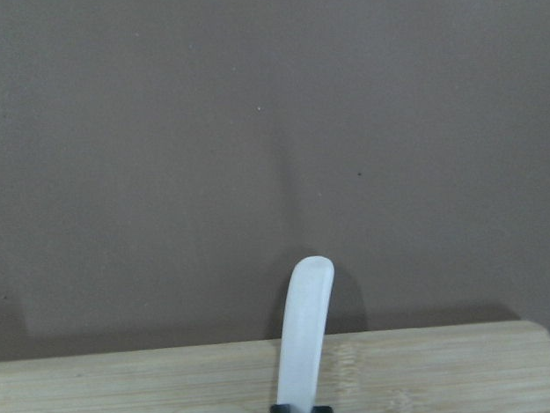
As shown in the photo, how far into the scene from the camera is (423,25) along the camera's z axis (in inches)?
7.49

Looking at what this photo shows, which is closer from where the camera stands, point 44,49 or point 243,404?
point 243,404

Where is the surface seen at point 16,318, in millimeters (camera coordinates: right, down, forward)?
(-116, 50, 182)

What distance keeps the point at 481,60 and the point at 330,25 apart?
72mm

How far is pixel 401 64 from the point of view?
0.189m

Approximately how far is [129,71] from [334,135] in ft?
0.324

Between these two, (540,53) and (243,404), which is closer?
(243,404)

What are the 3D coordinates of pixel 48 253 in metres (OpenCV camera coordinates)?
(-0.102, 0.021, 0.184)

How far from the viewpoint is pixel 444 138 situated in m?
0.187

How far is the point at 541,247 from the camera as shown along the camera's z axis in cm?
18.4

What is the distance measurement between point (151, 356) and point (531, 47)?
0.715 ft

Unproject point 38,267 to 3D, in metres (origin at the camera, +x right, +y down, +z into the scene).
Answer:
(-0.107, 0.027, 0.184)

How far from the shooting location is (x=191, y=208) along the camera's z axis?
0.185 m

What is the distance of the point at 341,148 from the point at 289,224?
0.138ft

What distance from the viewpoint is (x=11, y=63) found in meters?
0.189

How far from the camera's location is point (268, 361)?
0.165 m

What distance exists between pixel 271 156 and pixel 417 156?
0.066 metres

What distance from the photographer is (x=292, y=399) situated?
15.6cm

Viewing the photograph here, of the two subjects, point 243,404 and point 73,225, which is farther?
point 73,225

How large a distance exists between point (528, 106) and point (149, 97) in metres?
0.174

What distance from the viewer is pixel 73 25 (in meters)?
0.190
